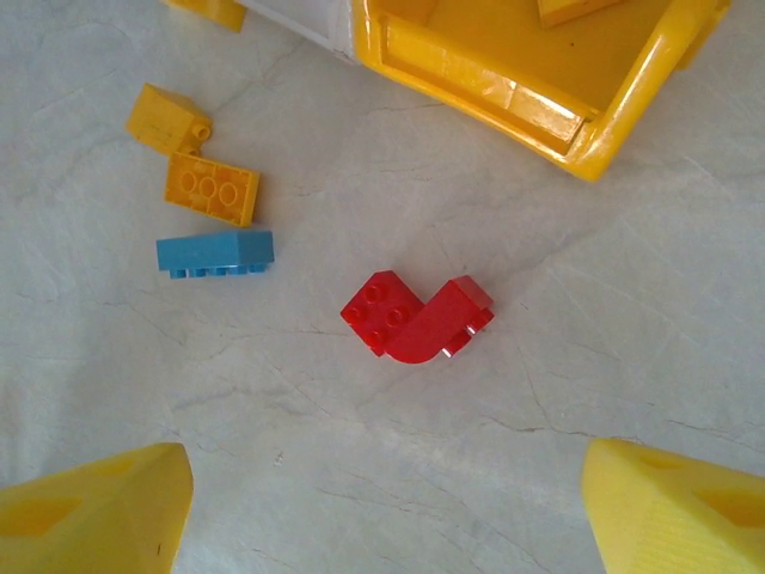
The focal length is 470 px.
Query: If the photo were rotated 180 degrees, would the angled red studded brick at [416, 317] be to the right or left of the long blue brick at [215, 254]?
Result: left
Query: To make the centring error on the long blue brick at [215, 254] worse, should the camera be rotated right or left?
Result: right
